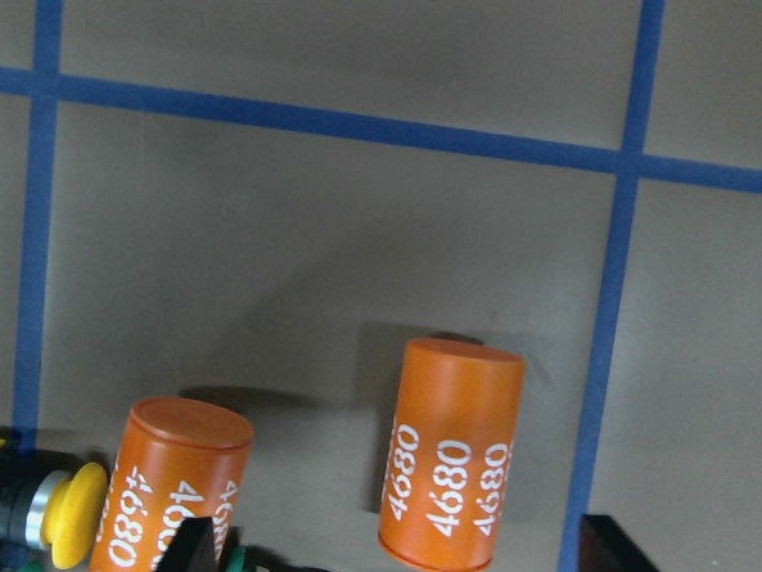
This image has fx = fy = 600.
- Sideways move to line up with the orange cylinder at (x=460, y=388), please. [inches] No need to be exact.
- right 1 inch
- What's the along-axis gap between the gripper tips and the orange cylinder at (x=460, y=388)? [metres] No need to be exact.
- 0.05 metres
